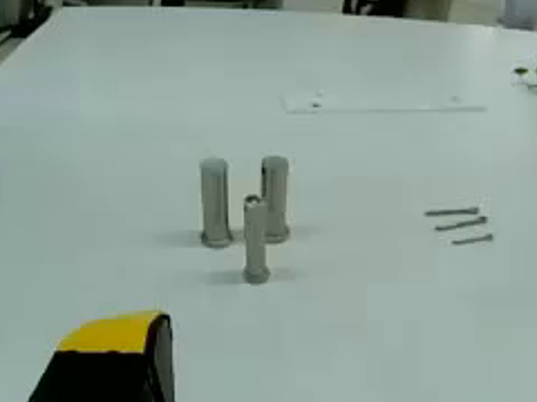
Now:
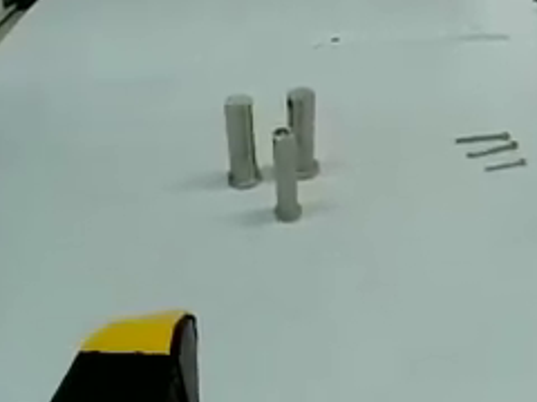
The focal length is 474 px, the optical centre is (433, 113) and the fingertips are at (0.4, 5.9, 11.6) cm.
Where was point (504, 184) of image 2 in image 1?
[473, 256]
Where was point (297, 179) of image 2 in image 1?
[266, 244]
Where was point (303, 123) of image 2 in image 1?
[275, 190]
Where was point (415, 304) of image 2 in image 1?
[375, 371]
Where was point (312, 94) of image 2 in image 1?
[285, 163]
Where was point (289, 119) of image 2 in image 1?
[262, 185]
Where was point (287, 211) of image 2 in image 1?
[255, 274]
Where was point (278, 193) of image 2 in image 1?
[248, 256]
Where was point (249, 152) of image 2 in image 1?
[222, 214]
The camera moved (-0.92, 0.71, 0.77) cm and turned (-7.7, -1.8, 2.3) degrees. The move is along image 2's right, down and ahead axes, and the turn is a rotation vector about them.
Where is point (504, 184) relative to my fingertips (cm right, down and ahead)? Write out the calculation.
Match in image 1: (473, 256)
Lens distortion: small
With the camera's turn undone = (473, 256) rotated by (7.7, 1.8, -2.3) degrees = (491, 187)
Parallax in x = 491 - 504 = -13 px
Pixels from centre = 491 - 433 = 58 px
Depth = (focal length * move right - pixels from centre * move ahead) / parallax = (474 * (-0.92) - 58 * 0.77) / (-13) = (-436.08 - 44.66) / (-13) = -480.74 / (-13) = 37.0 cm
Right of the camera = (x - centre x) * depth / focal length = (504 - 433) * 37.0 / 474 = 5.5 cm
Down from the camera = (y - centre y) * depth / focal length = (184 - 113) * 37.0 / 474 = 5.5 cm
From the fingertips = (right, down, depth) - fingertips = (5.5, 5.5, 37.0) - (0.4, 5.9, 11.6) = (5.1, -0.4, 25.4) cm
If I closed now, would that point be between the fingertips? no
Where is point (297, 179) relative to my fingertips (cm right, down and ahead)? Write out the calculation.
Match in image 1: (266, 244)
Lens distortion: too large to triangulate
Depth ≈ 28.8 cm
Right of the camera ≈ -8.6 cm
Down from the camera ≈ 4.1 cm
From the fingertips = (right, down, depth) - fingertips = (-8.6, 4.1, 28.8) - (0.4, 5.9, 11.6) = (-9.0, -1.8, 17.2) cm
If I closed now, would that point be between the fingertips? no
